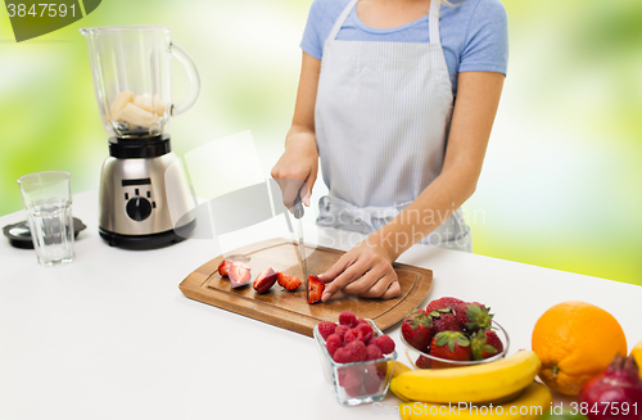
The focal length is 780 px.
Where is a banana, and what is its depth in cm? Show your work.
Position in the image: (469, 380)
Endpoints: (392, 391), (538, 370)
Apparent span = √((538 − 392)² + (391 − 370)²) = 148 px
Actual span ≈ 15.9 cm
Distance = focal length × actual span ÷ apparent span = 780 × 15.9 ÷ 148 = 83.8 cm
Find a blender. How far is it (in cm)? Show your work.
Position in the image: (141, 136)
Endpoints: (131, 26), (149, 247)
Apparent span = √((149 − 131)² + (247 − 26)²) = 222 px
Actual span ≈ 38.9 cm
Distance = focal length × actual span ÷ apparent span = 780 × 38.9 ÷ 222 = 136.7 cm
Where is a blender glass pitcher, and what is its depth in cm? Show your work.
Position in the image: (136, 77)
Endpoints: (116, 26), (157, 135)
Apparent span = √((157 − 116)² + (135 − 26)²) = 116 px
Actual span ≈ 21.0 cm
Distance = focal length × actual span ÷ apparent span = 780 × 21.0 ÷ 116 = 141.2 cm
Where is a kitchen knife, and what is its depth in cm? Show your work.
Position in the image: (301, 243)
Endpoints: (302, 188), (308, 299)
Apparent span = √((308 − 302)² + (299 − 188)²) = 111 px
Actual span ≈ 17.8 cm
Distance = focal length × actual span ÷ apparent span = 780 × 17.8 ÷ 111 = 125.1 cm
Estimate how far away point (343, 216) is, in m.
1.540
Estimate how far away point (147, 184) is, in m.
1.319
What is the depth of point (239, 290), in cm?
116.4
